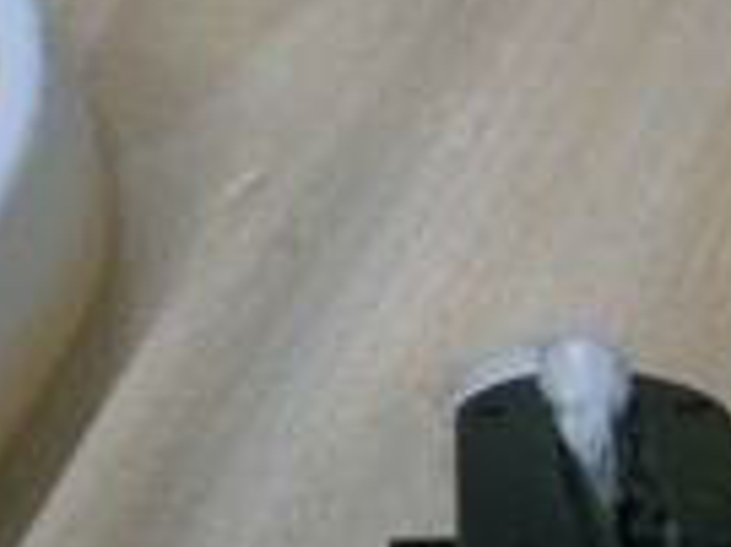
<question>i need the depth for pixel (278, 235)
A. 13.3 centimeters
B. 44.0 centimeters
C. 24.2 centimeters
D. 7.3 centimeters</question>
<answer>A</answer>
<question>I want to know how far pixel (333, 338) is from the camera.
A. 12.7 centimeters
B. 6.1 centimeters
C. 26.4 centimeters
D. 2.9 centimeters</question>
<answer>A</answer>
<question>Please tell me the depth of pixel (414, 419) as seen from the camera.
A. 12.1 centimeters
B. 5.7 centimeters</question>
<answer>A</answer>
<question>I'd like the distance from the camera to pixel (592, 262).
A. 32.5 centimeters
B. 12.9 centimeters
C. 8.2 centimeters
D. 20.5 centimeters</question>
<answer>B</answer>
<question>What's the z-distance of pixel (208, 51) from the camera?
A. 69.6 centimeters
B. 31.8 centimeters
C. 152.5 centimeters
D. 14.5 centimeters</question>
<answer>D</answer>
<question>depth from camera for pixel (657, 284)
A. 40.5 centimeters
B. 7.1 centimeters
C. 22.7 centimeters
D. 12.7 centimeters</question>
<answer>D</answer>
